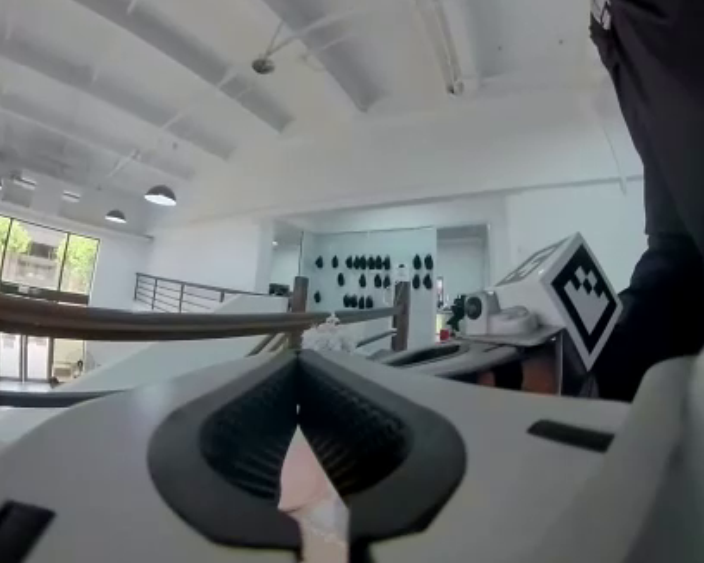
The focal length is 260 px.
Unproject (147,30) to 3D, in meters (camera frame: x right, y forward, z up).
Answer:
(-2.023, 1.363, 2.569)

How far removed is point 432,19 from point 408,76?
95.6 centimetres

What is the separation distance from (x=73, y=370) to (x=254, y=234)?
6.654m

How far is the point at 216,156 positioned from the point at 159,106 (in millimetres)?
1387

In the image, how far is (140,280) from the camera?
18.511ft

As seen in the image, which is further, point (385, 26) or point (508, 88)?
point (508, 88)

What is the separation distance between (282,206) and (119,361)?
2834mm

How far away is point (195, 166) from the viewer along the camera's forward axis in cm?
443.4

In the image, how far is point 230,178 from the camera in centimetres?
416.9

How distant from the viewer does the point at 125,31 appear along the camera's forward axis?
1.260 metres

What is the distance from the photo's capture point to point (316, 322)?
1316 millimetres

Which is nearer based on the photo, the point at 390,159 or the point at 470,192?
the point at 470,192

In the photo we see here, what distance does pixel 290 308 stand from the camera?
3346mm

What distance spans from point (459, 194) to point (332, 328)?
2503mm

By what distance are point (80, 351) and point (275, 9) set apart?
878.3cm

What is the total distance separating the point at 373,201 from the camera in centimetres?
300.7

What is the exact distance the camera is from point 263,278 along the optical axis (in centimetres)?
414.1

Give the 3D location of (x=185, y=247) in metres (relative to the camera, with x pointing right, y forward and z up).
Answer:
(-3.562, 4.856, 0.627)

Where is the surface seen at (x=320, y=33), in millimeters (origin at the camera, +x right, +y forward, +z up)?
(-195, 1869, 2431)

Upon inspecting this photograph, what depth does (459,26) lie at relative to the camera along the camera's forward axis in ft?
5.174

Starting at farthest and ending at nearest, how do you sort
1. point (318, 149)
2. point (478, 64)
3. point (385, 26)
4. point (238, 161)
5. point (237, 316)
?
point (238, 161), point (318, 149), point (478, 64), point (385, 26), point (237, 316)

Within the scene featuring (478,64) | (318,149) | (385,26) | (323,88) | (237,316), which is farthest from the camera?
(318,149)

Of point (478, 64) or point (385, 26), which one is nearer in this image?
point (385, 26)
